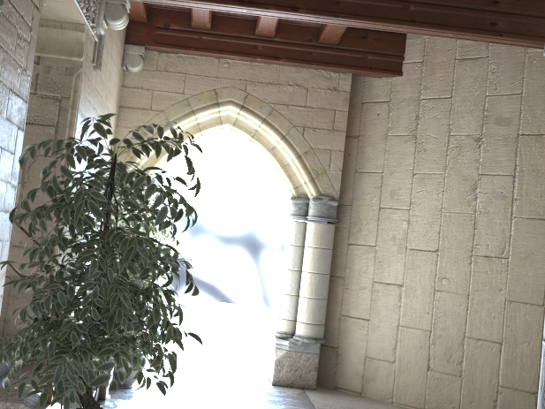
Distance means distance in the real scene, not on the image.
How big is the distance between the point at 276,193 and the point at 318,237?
1988 mm

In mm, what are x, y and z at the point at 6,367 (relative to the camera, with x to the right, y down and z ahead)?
(-1554, 956, 4496)

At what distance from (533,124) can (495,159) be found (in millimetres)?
409

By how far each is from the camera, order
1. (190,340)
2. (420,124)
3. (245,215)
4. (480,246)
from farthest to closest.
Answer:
(190,340) → (245,215) → (420,124) → (480,246)

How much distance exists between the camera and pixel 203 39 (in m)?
7.14

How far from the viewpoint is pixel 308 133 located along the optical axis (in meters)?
7.30

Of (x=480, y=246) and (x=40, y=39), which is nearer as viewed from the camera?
(x=40, y=39)

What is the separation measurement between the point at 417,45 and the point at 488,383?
3.02 metres

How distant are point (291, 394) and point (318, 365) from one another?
753mm

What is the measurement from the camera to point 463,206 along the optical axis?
22.1 ft

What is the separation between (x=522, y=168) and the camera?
254 inches

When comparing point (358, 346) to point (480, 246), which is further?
point (358, 346)

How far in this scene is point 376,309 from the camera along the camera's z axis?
7147mm

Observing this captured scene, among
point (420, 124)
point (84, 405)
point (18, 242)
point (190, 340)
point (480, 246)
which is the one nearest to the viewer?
point (84, 405)

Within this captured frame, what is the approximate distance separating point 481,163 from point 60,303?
4795 mm

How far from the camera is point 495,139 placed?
21.7ft

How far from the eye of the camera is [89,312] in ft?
8.76

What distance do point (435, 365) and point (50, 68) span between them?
3973mm

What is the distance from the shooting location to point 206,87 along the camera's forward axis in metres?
7.25

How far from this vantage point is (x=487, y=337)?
646 centimetres

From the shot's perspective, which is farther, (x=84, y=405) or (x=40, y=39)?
(x=40, y=39)

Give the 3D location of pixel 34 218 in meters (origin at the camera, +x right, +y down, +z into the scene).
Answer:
(-0.84, 0.05, 2.71)

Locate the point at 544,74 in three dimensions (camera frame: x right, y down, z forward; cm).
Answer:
(218, -104, 642)
